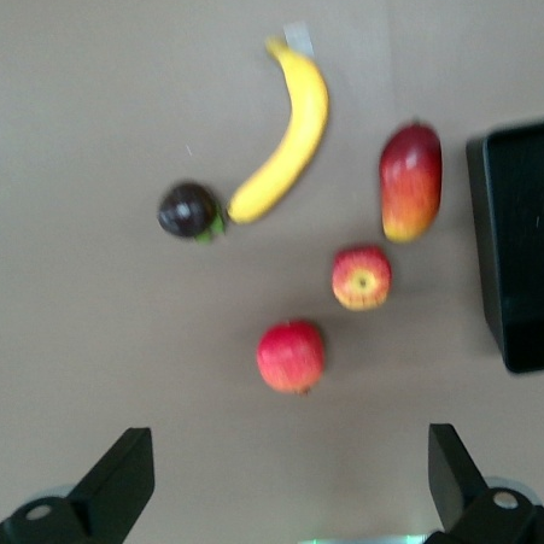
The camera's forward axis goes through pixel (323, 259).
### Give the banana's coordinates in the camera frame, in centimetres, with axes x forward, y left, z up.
48.2, 6.3, 7.1

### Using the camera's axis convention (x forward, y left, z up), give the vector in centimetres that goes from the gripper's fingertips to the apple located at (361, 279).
31.6, -4.9, 4.2

